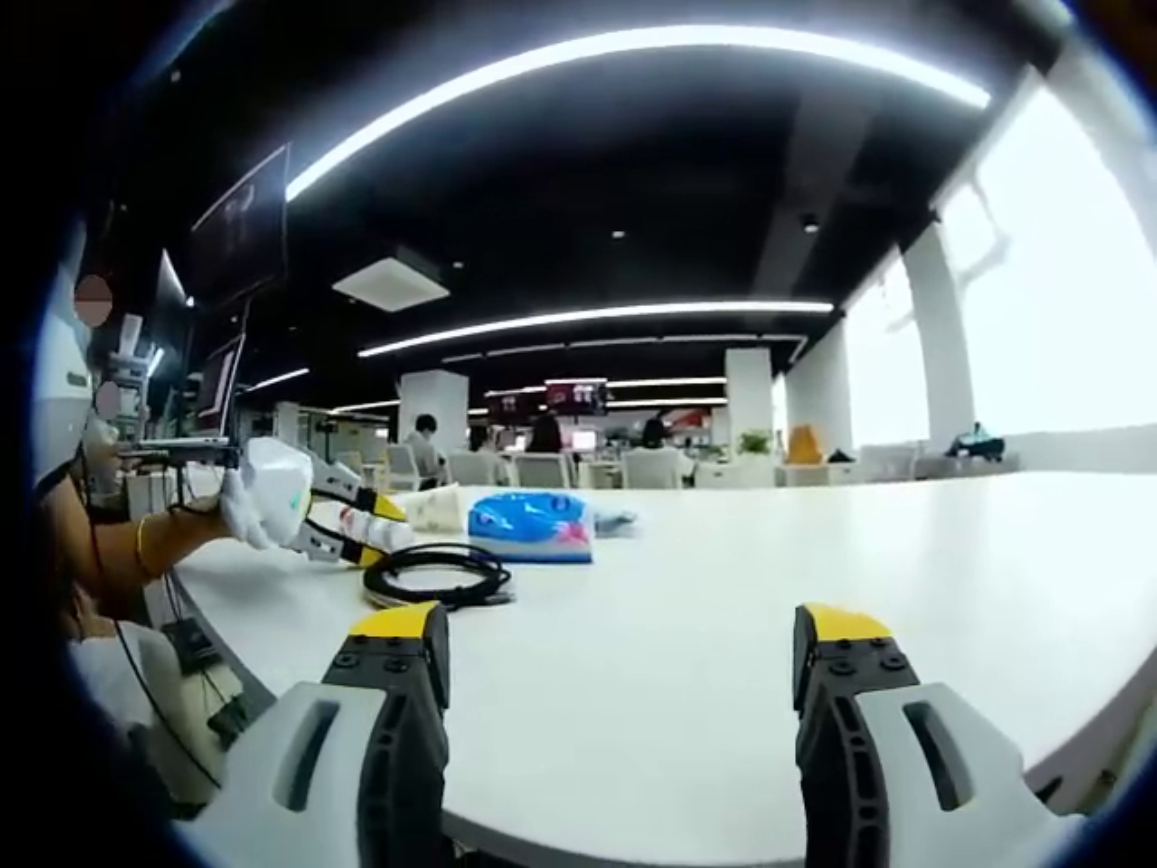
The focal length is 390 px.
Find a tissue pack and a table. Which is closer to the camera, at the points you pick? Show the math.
Tissue pack: pixel (530, 525), depth: about 40.1 cm
Table: pixel (760, 579), depth: about 30.4 cm
Comparison: 30.4 < 40.1
Answer: table
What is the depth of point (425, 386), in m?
4.801
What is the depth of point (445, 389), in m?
4.850
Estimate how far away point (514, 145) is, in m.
1.931
